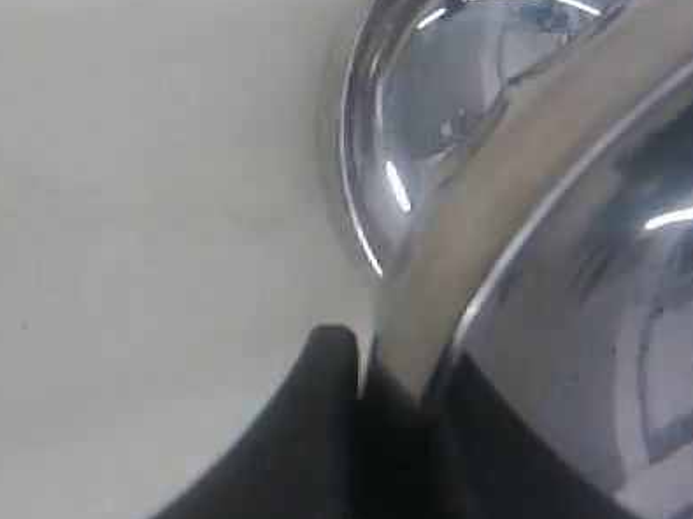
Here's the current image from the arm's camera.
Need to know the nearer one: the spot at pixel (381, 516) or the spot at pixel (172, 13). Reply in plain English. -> The closer one is the spot at pixel (381, 516).
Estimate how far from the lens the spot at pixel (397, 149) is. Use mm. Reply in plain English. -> Maybe 267 millimeters.
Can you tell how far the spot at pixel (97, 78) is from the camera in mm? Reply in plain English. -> 253 millimeters, roughly.
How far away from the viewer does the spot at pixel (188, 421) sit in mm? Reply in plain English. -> I'd estimate 276 millimeters.
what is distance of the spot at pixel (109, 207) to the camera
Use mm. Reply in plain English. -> Roughly 259 millimeters.
